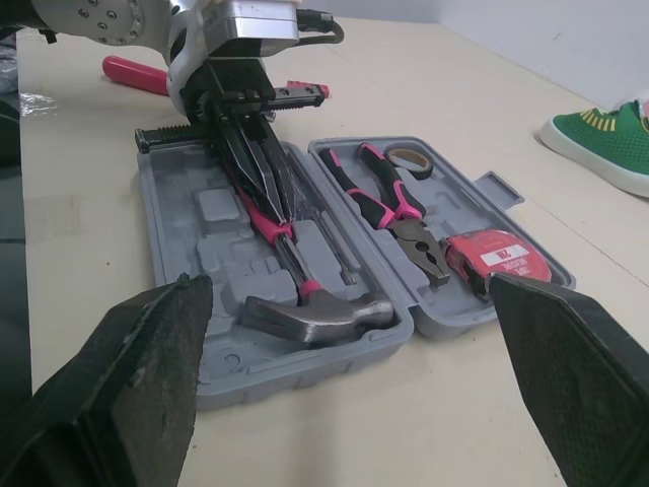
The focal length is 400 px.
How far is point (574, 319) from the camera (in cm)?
6.7
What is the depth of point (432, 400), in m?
0.196
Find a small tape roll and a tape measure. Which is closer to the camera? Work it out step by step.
Small tape roll: pixel (398, 154), depth ≈ 35.9 cm
Tape measure: pixel (477, 254), depth ≈ 25.3 cm
Comparison: 25.3 < 35.9
Closer: tape measure
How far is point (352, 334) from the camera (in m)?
0.200
